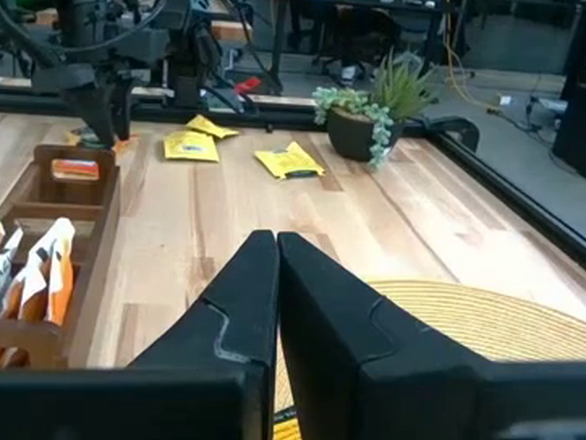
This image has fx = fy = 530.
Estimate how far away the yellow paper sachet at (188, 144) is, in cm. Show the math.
True size: about 6.2 cm
Endpoints: (164, 144), (214, 146)
Size in the image = sqrt((214 - 164)^2 + (146 - 144)^2) = 50 px
Distance = focal length * true size / size in the image = 530 * 6.2 / 50 = 65.7 cm
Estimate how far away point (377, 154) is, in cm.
64.7
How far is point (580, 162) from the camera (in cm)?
325.2
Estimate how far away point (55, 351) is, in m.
0.231
